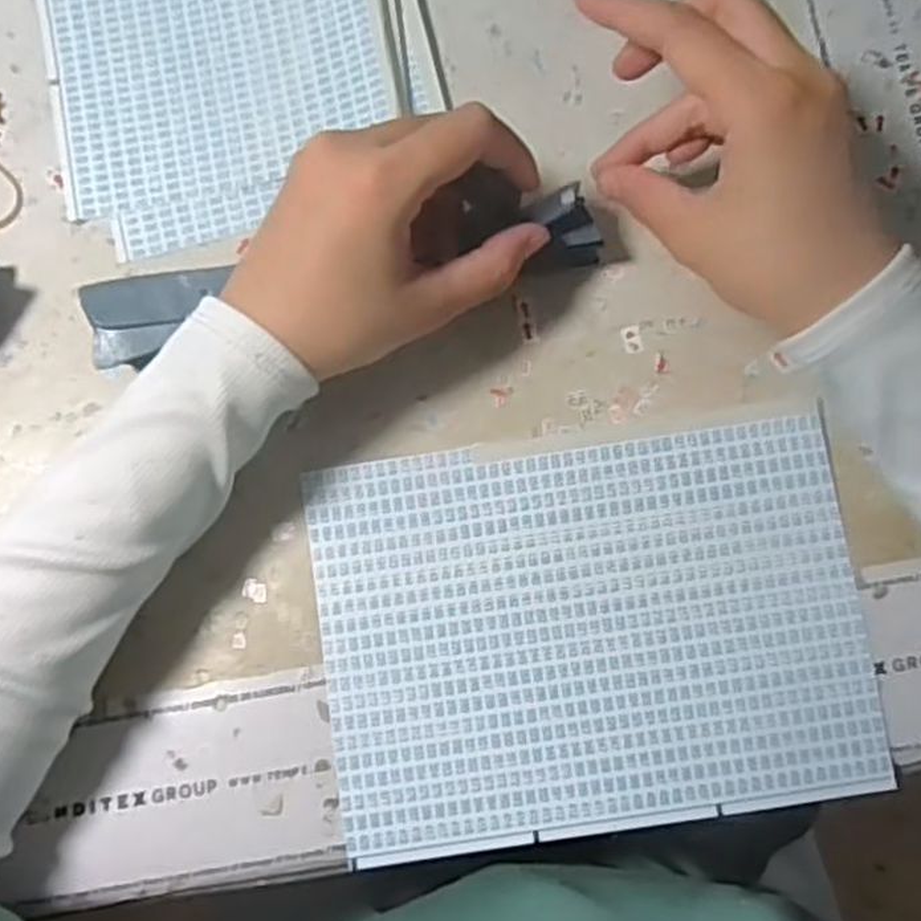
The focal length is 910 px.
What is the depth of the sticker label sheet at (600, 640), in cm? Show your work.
Edge pixels: (322, 667), (859, 588)
Real size ~ 20.7 cm
Apparent size = sqrt((859 - 322)**2 + (667 - 588)**2) = 543 px
Distance from the camera = focal length * real size / apparent size = 910 * 20.7 / 543 = 34.7 cm
